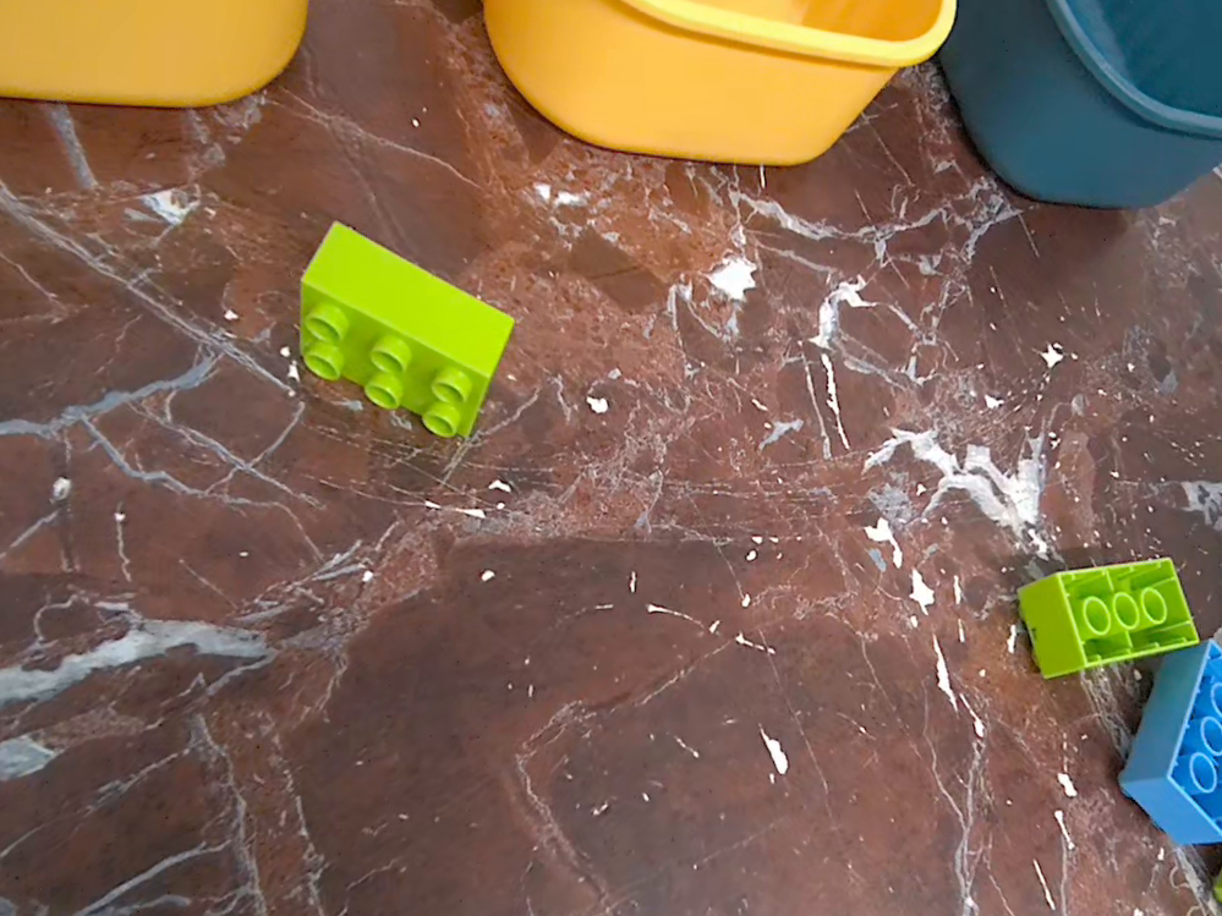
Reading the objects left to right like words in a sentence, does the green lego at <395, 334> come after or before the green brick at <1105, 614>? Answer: Before.
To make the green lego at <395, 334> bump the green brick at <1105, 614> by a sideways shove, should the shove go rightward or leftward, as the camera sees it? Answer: Rightward.
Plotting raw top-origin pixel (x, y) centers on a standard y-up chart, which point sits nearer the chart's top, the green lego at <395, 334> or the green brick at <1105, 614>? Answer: The green brick.
